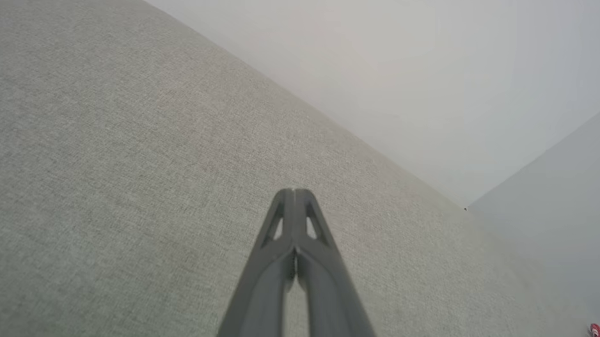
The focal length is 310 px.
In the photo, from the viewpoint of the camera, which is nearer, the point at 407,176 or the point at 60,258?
the point at 60,258

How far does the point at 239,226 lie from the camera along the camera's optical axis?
0.231 meters

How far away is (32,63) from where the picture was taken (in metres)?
0.232

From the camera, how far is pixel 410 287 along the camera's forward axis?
11.34 inches

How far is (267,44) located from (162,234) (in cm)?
54.1

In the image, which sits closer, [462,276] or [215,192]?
[215,192]

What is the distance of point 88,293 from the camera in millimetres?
160

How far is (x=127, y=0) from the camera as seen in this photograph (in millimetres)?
395

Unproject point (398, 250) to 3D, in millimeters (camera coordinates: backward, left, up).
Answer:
(-313, -95, -79)

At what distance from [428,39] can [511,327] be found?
0.498 metres

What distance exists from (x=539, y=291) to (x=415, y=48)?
46.3 centimetres

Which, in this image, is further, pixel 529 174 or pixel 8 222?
pixel 529 174

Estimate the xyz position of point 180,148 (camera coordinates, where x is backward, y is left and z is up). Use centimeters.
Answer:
(-25.0, 9.5, 1.7)

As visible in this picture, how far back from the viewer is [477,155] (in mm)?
743

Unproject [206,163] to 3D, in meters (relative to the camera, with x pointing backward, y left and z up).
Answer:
(-0.254, 0.075, 0.005)

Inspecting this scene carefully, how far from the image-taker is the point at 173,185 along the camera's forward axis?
225 mm

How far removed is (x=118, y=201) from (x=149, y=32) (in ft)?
0.799

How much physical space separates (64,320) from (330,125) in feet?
1.157

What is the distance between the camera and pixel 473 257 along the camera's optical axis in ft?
1.315

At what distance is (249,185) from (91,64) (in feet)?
0.570

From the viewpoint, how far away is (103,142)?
0.711 ft

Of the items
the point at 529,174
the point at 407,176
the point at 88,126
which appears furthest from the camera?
the point at 529,174

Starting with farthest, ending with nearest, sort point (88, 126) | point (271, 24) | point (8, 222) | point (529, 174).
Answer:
1. point (529, 174)
2. point (271, 24)
3. point (88, 126)
4. point (8, 222)
